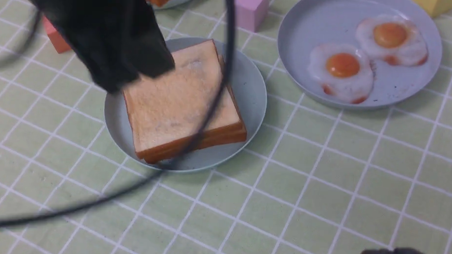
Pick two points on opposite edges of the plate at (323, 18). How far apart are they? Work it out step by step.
True size ≈ 18.5 cm
Edge pixels: (279, 50), (441, 50)
Apparent size = 441 - 279 = 162 px
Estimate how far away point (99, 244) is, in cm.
45.7
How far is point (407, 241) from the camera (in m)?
0.432
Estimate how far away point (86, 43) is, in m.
0.269
